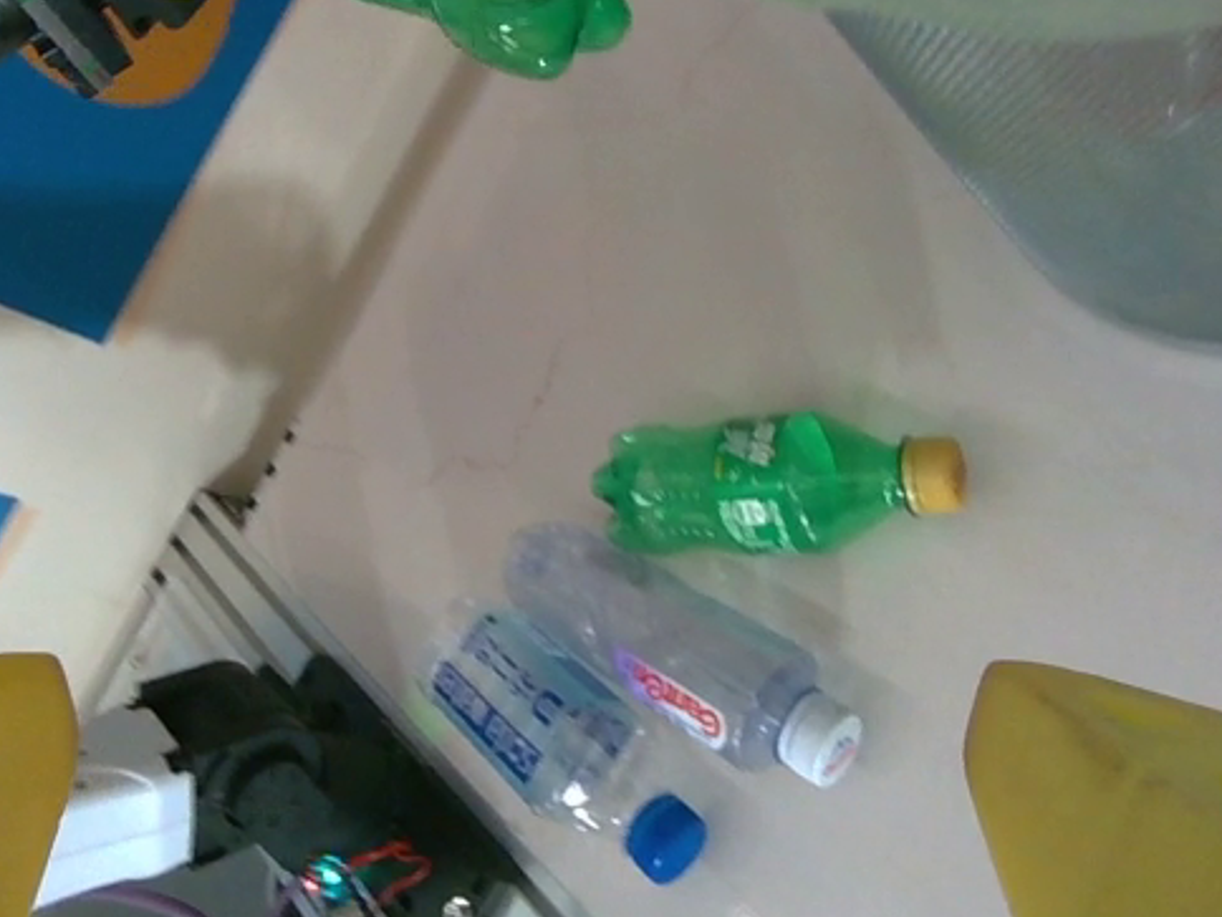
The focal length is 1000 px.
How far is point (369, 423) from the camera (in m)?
0.680
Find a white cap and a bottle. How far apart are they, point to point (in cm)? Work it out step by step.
White cap: at (819, 741), depth: about 37.6 cm
Bottle: at (682, 653), depth: about 41.5 cm
Gap across the image: about 5.0 cm
Depth gap = 41.5 - 37.6 = 3.9 cm
Total distance = sqrt(gap across the image^2 + depth gap^2) = sqrt(5.0^2 + 3.9^2) = 6.3 cm
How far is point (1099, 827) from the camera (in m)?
0.075
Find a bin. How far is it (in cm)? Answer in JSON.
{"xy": [1099, 36], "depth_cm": 20.2}
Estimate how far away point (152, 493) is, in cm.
76.1
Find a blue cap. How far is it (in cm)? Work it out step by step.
Location: (667, 832)
Opposite edges: (638, 865), (693, 810)
Span in the image = sqrt((693 - 638)^2 + (865 - 810)^2) = 78 px
True span: about 3.1 cm
Distance = focal length * true span / span in the image = 1000 * 3.1 / 78 = 39.7 cm
